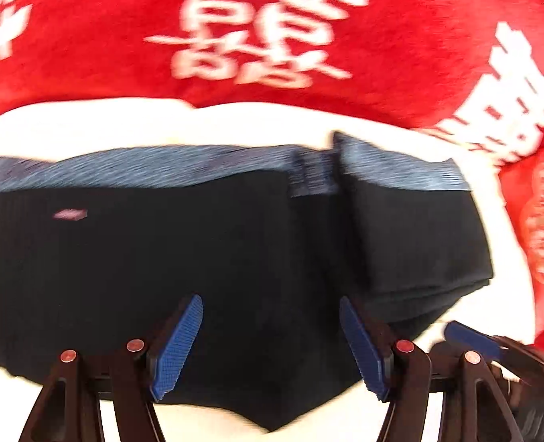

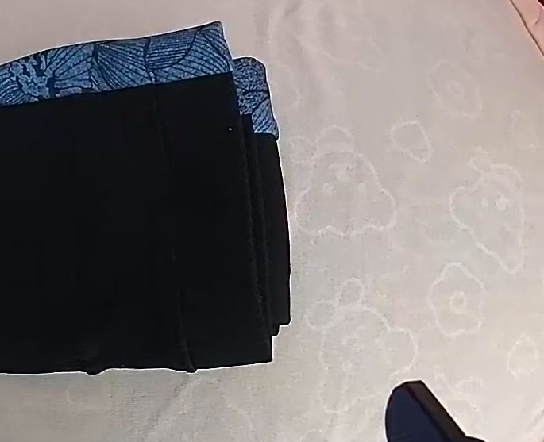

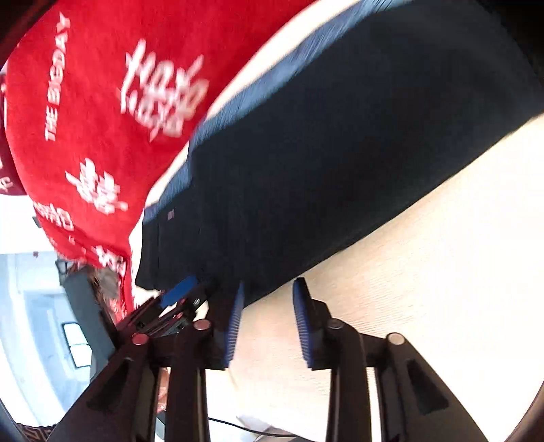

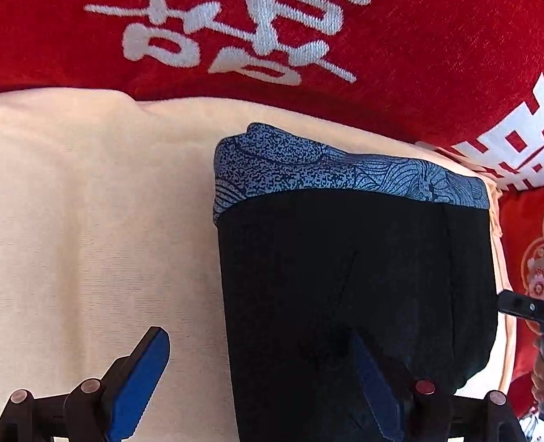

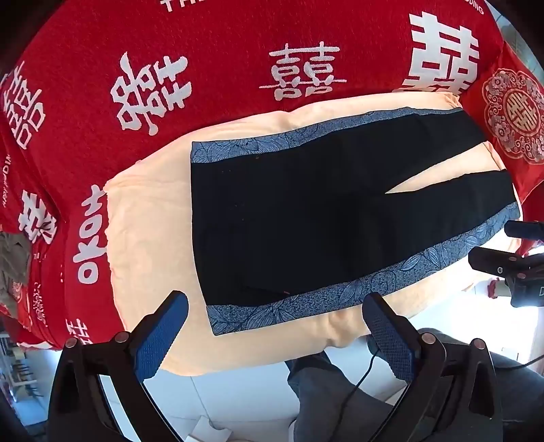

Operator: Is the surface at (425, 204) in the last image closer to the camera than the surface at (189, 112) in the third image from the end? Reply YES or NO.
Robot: NO
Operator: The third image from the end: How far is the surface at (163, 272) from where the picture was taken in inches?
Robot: 12.2 in
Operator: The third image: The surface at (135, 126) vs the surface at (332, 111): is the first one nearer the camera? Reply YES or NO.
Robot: NO
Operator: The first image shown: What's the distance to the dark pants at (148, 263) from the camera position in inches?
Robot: 6.5 in
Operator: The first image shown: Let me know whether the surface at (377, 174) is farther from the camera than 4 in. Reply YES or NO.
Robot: YES
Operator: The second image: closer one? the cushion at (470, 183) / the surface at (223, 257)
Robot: The surface at (223, 257)
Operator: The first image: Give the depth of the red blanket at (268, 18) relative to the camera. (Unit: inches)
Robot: 6.5 in
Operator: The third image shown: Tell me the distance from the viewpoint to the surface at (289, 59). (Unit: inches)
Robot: 6.0 in
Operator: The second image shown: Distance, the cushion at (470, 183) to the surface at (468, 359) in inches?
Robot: 4.9 in
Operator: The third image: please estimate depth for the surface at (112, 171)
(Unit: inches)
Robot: 15.2 in
